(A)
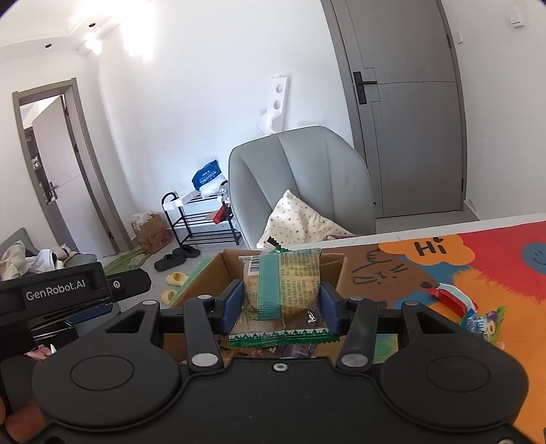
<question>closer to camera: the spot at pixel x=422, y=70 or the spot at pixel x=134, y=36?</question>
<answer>spot at pixel x=422, y=70</answer>
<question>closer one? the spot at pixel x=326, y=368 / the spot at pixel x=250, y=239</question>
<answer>spot at pixel x=326, y=368</answer>
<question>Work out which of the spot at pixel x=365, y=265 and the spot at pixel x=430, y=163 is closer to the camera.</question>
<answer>spot at pixel x=365, y=265</answer>
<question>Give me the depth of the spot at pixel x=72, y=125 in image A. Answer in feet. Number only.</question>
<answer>5.9</answer>
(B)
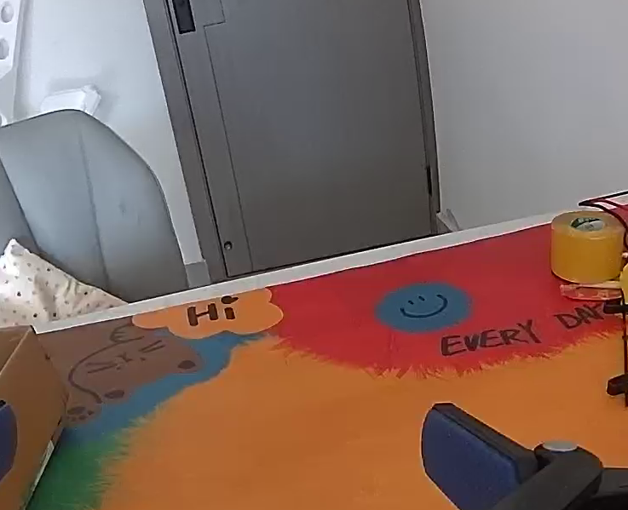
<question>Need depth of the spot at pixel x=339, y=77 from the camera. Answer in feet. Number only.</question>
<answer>6.6</answer>
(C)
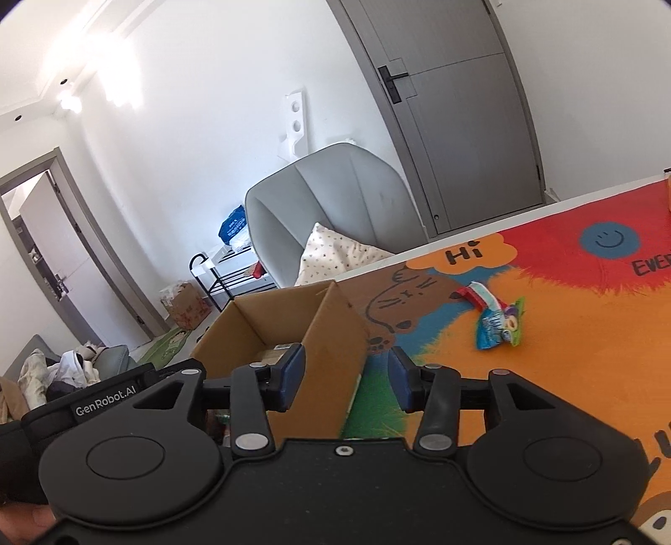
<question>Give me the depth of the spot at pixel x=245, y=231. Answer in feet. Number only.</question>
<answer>6.5</answer>
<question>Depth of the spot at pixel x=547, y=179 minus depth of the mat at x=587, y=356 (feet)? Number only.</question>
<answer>4.4</answer>
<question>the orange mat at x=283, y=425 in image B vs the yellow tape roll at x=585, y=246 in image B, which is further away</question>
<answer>yellow tape roll</answer>
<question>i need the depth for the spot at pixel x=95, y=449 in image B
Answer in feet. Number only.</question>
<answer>1.6</answer>
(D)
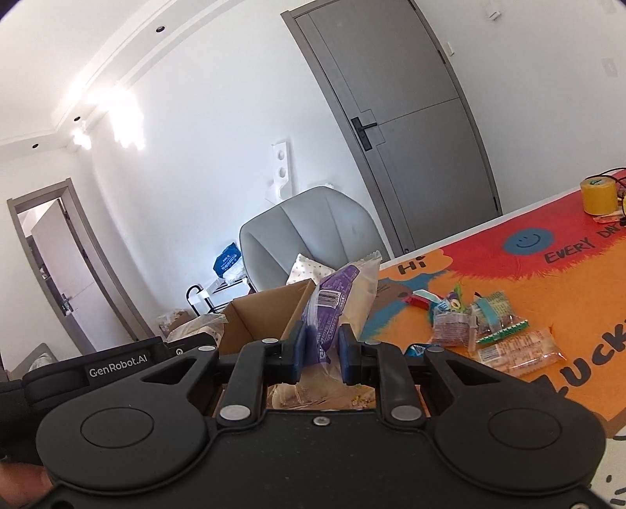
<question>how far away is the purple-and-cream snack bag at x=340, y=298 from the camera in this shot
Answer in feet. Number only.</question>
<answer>0.5</answer>
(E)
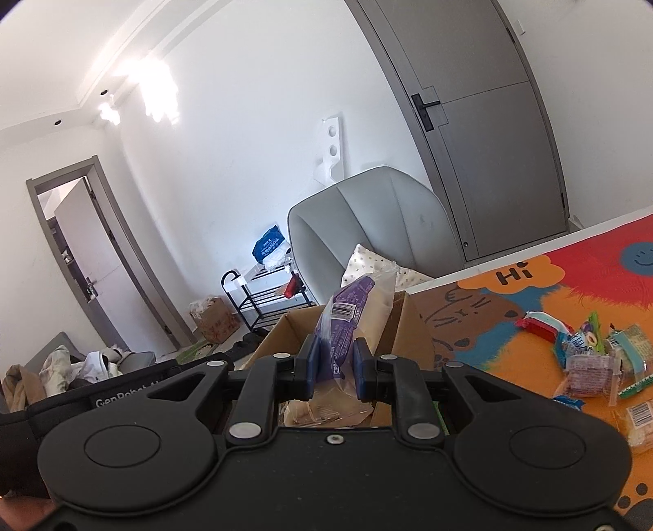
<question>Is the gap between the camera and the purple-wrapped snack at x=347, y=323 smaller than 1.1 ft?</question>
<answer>yes</answer>
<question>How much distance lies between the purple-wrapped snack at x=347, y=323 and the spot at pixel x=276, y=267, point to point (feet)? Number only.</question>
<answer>6.3</answer>
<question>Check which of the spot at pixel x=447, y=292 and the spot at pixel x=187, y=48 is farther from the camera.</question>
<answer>spot at pixel x=187, y=48</answer>
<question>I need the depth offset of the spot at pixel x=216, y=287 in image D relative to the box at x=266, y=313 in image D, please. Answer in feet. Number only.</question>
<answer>5.5</answer>
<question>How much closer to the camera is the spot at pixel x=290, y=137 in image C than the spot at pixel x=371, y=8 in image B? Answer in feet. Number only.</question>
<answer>1.0</answer>
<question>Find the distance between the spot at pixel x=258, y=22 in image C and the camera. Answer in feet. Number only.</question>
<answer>4.3</answer>
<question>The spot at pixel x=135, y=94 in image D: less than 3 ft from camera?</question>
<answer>no</answer>
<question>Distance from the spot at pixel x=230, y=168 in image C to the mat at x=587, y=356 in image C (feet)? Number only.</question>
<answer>6.7</answer>
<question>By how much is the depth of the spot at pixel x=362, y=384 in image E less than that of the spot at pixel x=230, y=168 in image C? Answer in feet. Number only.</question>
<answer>5.8</answer>
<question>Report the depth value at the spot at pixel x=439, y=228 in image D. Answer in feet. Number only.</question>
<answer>6.2</answer>
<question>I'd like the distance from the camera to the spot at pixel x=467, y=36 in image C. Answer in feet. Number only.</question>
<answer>4.1</answer>
